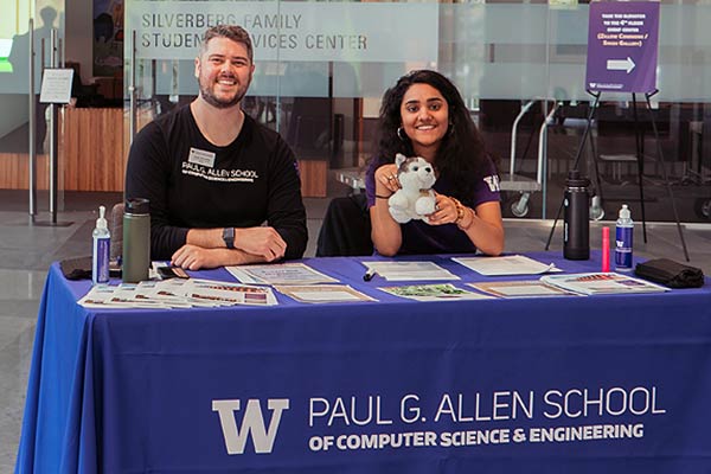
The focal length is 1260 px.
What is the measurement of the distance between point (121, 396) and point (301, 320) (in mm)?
402

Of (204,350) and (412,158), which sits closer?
(204,350)

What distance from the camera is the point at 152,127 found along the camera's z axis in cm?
360

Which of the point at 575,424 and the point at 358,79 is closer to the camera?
the point at 575,424

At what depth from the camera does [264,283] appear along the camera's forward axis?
2.99 meters

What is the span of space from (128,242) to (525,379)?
0.96m

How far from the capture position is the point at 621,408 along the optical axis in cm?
284

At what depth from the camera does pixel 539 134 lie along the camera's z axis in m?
9.34

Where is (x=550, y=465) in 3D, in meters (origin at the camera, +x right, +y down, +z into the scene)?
(0.43, 0.51, 2.81)

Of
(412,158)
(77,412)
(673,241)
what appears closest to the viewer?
(77,412)

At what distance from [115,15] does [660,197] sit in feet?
23.6

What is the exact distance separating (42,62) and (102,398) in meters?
7.21

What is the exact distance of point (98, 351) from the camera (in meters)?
2.54

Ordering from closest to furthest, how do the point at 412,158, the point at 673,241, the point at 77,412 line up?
the point at 77,412 < the point at 412,158 < the point at 673,241

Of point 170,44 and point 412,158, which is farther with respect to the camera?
point 170,44

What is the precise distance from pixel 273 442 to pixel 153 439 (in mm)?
250

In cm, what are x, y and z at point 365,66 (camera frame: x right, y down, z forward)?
(7, -125, 927)

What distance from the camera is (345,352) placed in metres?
2.68

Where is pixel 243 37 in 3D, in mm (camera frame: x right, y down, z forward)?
(-314, -560, 3541)

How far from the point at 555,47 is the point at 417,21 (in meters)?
1.02

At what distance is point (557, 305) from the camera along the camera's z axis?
2.79 meters

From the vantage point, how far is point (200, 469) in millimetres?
2627

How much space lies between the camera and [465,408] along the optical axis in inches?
108
